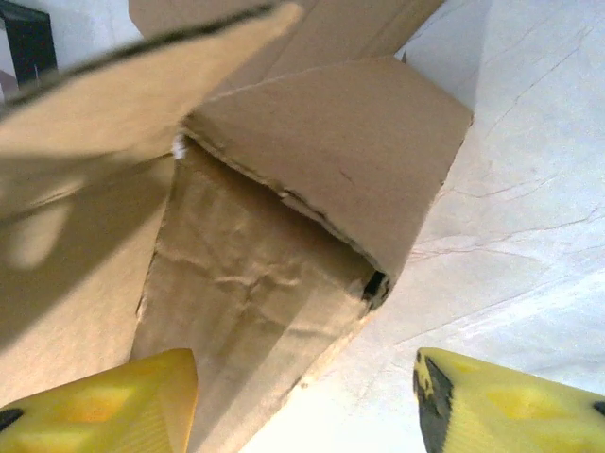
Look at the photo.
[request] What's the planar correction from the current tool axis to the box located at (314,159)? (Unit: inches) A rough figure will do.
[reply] right: 0; up: 2
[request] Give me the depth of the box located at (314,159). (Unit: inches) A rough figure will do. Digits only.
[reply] 3
